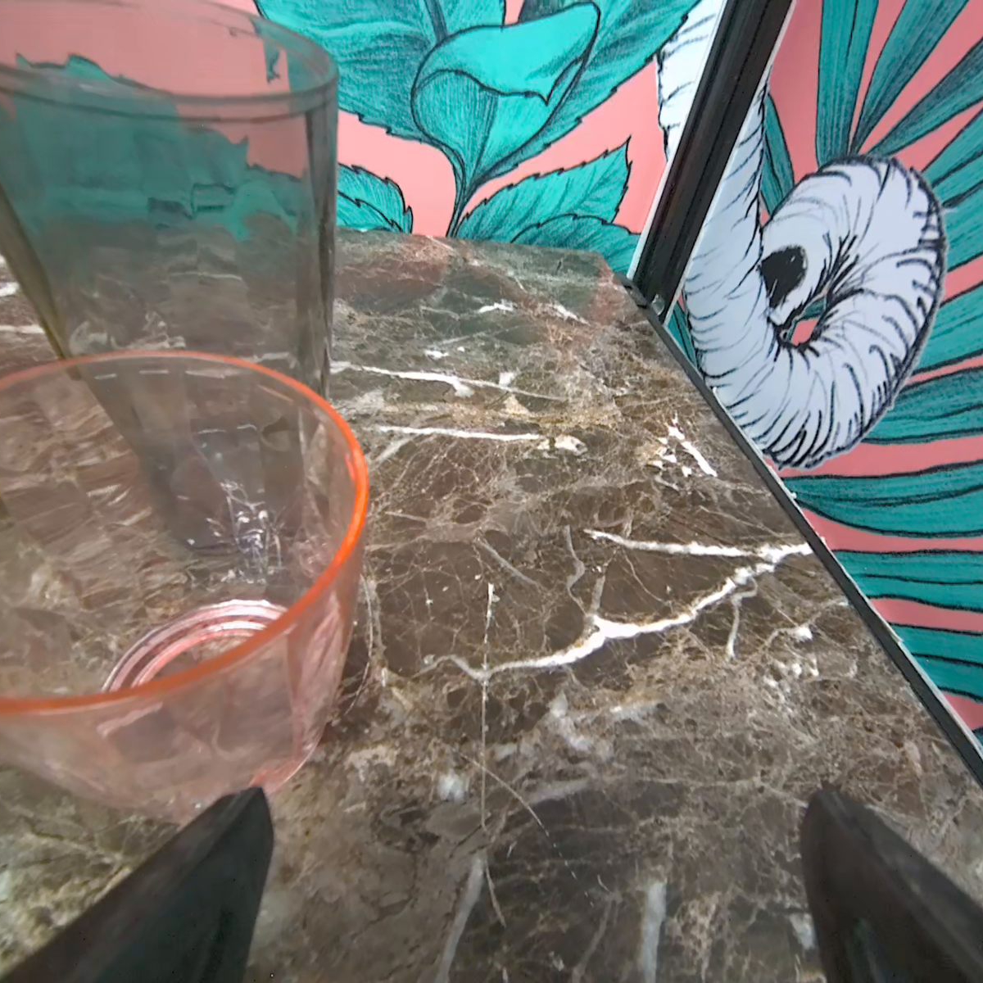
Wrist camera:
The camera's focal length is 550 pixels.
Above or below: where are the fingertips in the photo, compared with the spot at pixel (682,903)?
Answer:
Above
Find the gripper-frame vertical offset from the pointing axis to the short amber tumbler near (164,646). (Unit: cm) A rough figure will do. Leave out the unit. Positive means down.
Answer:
3
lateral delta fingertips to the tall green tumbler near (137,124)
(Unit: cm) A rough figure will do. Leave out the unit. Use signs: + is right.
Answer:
-7
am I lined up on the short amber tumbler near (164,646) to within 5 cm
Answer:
No
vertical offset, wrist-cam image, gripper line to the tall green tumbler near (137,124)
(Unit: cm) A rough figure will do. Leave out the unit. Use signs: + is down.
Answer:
-10
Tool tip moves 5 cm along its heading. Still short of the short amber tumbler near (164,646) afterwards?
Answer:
Yes
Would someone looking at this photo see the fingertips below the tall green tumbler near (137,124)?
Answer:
Yes
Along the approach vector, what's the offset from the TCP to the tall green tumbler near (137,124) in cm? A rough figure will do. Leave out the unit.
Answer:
6
